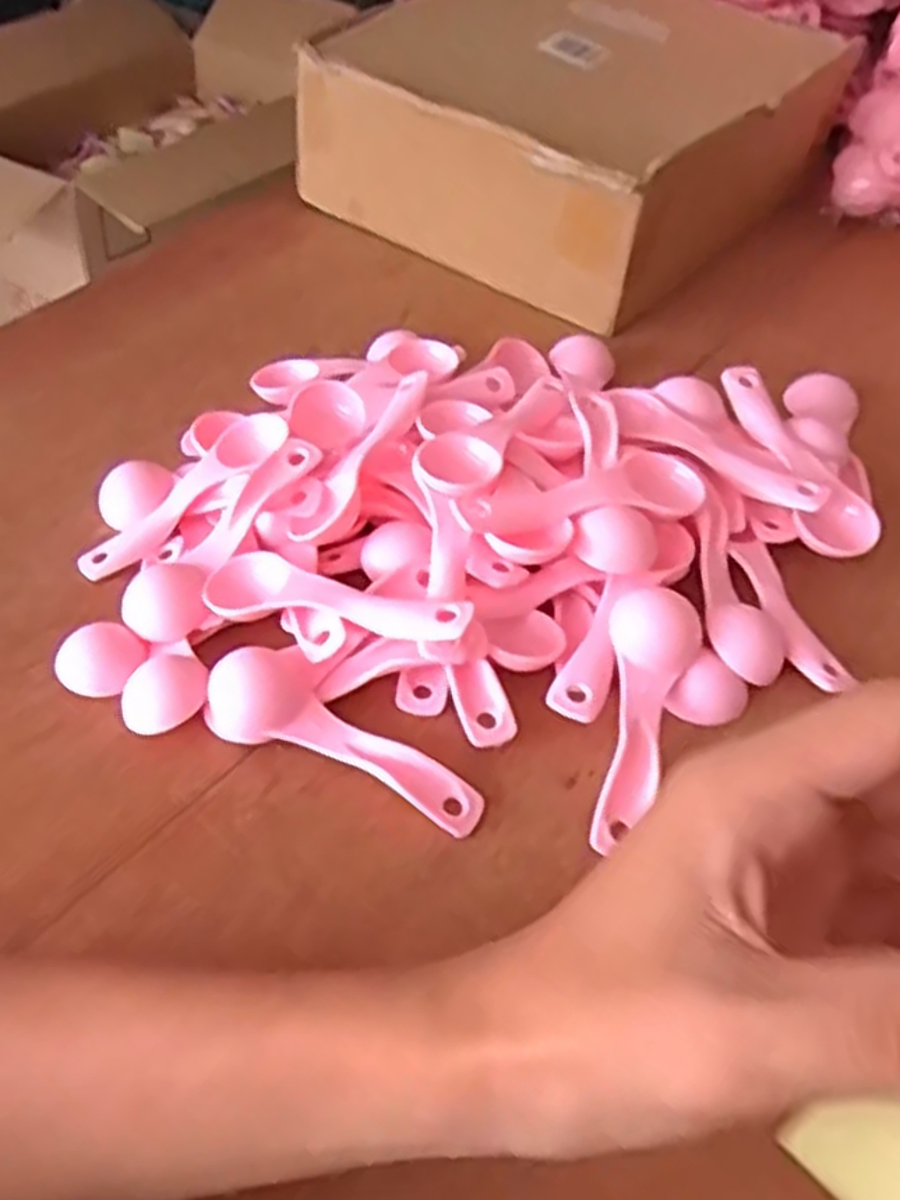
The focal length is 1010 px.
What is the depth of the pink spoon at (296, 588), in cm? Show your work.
Edges: (206, 581), (473, 611)
Real span across the line of sight ≈ 10.5 cm
Span in pixels = √((473 − 206)² + (611 − 581)²) = 269 px
Distance from the camera = focal length × real span / span in pixels = 1010 × 10.5 / 269 = 39.4 cm
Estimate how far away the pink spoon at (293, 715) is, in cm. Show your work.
Edges: (207, 683), (483, 799)
Real span across the line of sight ≈ 11.1 cm
Span in pixels = √((483 − 207)² + (799 − 683)²) = 299 px
Distance from the camera = focal length × real span / span in pixels = 1010 × 11.1 / 299 = 37.5 cm
